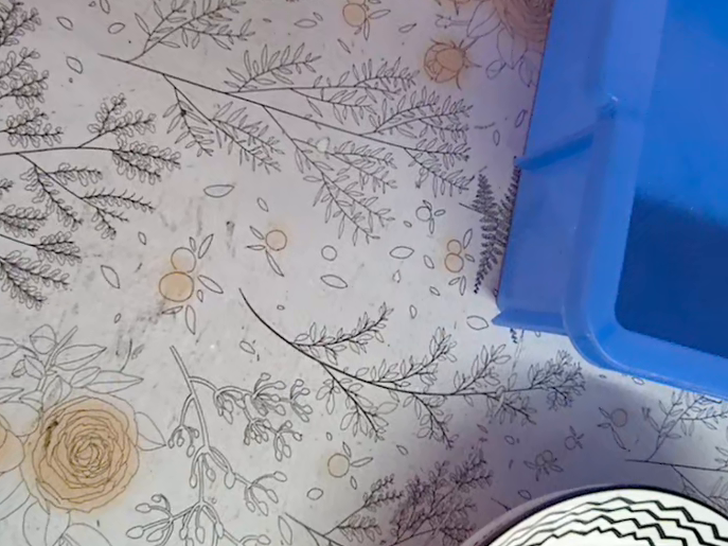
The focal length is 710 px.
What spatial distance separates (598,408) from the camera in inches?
12.98

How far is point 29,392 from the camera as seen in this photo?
27.1 cm

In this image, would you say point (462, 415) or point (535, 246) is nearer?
point (535, 246)

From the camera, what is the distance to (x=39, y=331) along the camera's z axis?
0.27 m

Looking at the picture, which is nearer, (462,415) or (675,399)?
(462,415)

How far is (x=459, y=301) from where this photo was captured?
0.31 meters

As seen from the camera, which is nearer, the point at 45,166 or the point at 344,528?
the point at 45,166

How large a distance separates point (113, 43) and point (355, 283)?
131 millimetres

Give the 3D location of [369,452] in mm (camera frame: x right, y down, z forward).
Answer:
(3, 69, 302)

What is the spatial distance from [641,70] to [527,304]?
0.303ft

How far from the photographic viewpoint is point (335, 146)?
11.84 inches

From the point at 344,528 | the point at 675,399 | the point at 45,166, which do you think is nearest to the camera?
the point at 45,166

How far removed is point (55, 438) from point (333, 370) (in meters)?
0.10

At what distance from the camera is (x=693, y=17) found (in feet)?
1.12

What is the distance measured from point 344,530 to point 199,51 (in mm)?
191

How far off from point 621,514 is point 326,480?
0.12m

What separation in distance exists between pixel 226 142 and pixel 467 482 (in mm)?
170

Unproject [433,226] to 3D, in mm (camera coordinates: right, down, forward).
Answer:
(31, -19, 311)

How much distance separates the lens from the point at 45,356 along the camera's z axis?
10.71 inches

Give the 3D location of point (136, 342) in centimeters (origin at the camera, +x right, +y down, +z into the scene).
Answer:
(-8.6, 2.4, 28.0)

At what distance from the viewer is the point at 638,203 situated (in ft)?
1.09

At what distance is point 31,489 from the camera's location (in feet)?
0.89

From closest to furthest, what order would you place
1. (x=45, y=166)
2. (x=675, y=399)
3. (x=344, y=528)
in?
(x=45, y=166) < (x=344, y=528) < (x=675, y=399)
